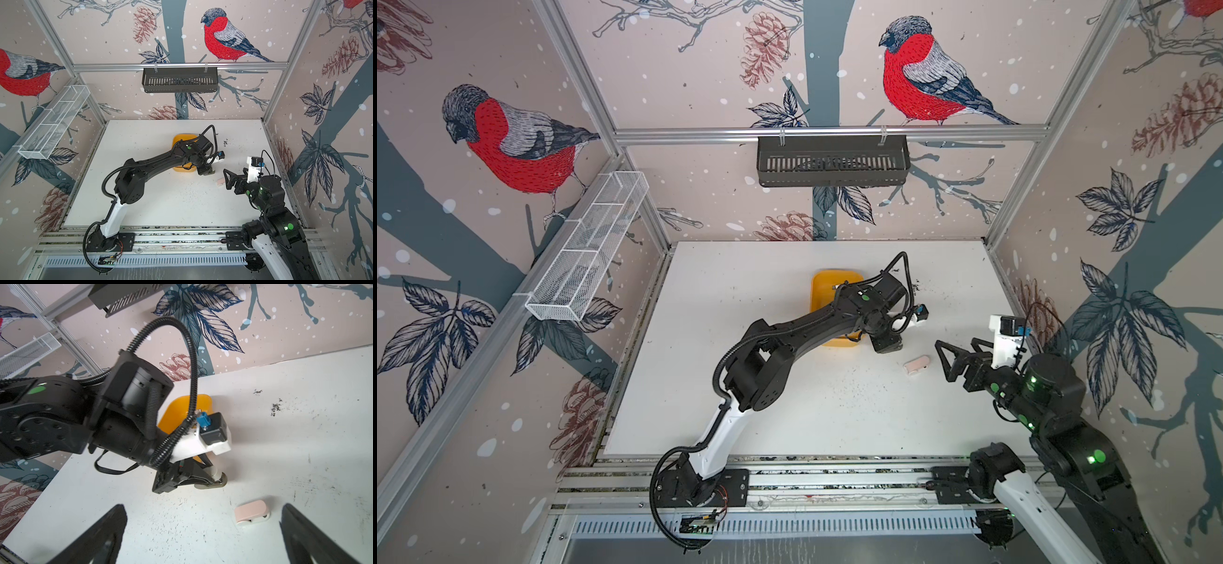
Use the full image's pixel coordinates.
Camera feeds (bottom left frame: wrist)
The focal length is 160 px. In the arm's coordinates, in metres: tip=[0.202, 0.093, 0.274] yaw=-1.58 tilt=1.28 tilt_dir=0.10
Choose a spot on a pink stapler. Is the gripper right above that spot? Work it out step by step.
Pink stapler: pixel (251, 511)
Where the gripper would land: (256, 562)
Offset right in the picture: about 0.010 m (as if seen from straight overhead; perspective puts the point's pixel left of the landing spot)
Offset up in the picture: about 0.063 m
Picture right, in the arm's axes = (cos(yaw), sin(yaw)) = (cos(-1.58), sin(-1.58)) = (-0.009, -1.000)
Picture up, in the arm's axes = (-sin(yaw), cos(yaw)) = (1.000, -0.009)
Move = offset right * picture right + offset up * picture up = 0.010 * (-0.009, -1.000) + 0.063 * (1.000, -0.009) = (0.063, -0.011) m
New position = tip + move = (0.202, 0.093) + (0.063, -0.011) = (0.265, 0.082) m
Distance to move = sqrt(0.063^2 + (-0.011)^2) = 0.064 m
Lined up (within 0.02 m)? 0.064 >= 0.02, so no
